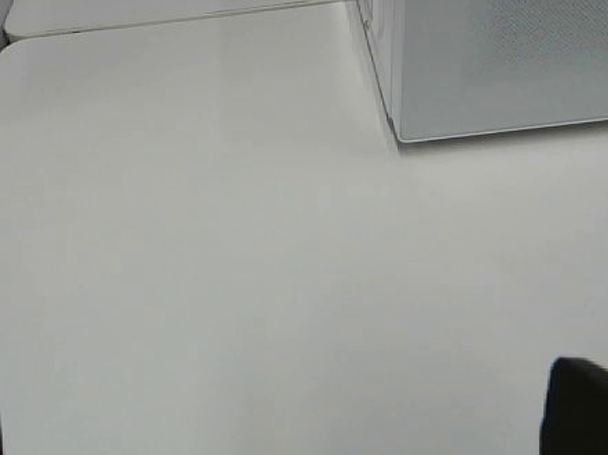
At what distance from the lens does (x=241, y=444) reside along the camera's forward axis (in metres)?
0.39

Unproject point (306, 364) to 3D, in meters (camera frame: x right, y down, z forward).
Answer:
(0.001, 0.086, 0.426)

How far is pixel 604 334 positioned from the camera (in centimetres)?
42.3

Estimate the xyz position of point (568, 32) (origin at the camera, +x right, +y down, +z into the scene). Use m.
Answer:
(0.180, -0.133, 0.476)

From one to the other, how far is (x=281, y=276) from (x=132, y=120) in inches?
9.36

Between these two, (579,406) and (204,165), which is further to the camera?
(204,165)

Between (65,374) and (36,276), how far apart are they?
0.311 ft

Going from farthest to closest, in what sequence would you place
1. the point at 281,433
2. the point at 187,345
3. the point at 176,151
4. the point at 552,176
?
the point at 176,151, the point at 552,176, the point at 187,345, the point at 281,433

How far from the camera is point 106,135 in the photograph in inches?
23.77

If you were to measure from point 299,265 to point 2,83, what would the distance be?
1.310ft

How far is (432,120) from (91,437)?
0.33 meters

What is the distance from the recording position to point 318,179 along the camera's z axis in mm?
540

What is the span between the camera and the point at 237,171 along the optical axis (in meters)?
0.56

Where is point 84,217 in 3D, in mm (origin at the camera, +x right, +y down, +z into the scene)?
(-175, -8, 534)

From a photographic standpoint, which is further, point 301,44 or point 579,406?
point 301,44

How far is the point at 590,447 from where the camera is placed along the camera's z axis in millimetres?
108

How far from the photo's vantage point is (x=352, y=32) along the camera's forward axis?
2.216ft

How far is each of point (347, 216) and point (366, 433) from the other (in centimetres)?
17.3

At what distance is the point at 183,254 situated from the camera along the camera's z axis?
0.50 m

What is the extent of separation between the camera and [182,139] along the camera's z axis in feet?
1.93

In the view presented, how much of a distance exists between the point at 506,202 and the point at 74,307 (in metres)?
0.32

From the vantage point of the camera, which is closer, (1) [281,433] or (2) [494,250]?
(1) [281,433]

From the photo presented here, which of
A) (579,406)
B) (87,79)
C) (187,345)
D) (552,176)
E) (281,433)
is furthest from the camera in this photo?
(87,79)
